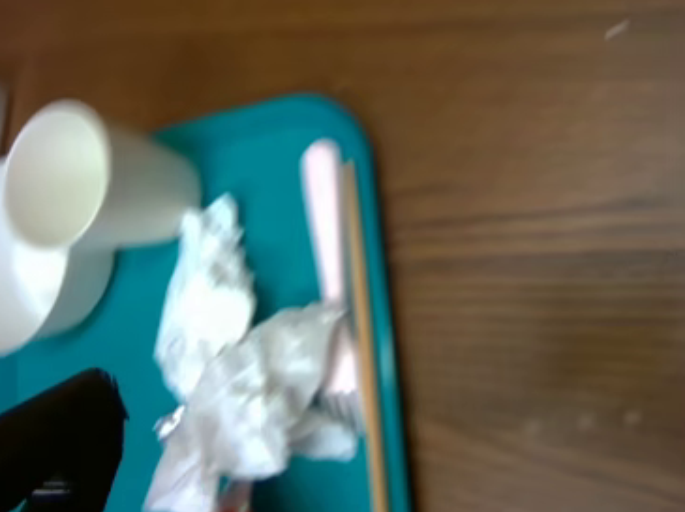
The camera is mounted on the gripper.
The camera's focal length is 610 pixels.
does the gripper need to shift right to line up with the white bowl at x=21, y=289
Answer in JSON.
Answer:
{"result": false}
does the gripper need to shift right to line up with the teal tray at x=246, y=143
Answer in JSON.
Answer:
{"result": false}
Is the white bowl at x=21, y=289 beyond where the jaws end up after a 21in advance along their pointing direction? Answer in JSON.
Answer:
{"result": false}
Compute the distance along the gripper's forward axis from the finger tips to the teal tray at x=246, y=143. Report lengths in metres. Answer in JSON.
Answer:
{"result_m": 0.274}
